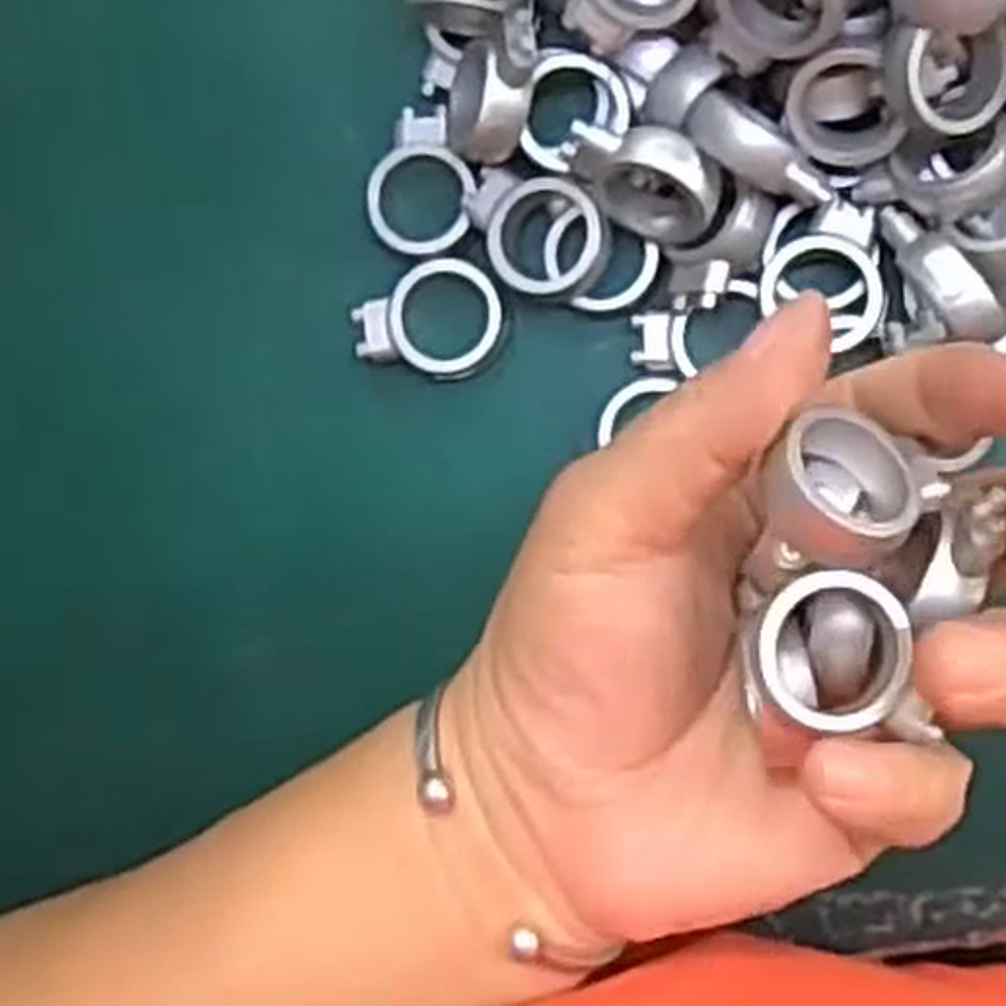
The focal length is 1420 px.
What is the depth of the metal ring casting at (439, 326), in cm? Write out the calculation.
Endpoints: (354, 318), (506, 319)
Real span ≈ 3.4 cm
Apparent span = √((506 − 354)² + (319 − 318)²) = 152 px
Distance from the camera = focal length × real span ÷ apparent span = 1420 × 3.4 ÷ 152 = 31.8 cm
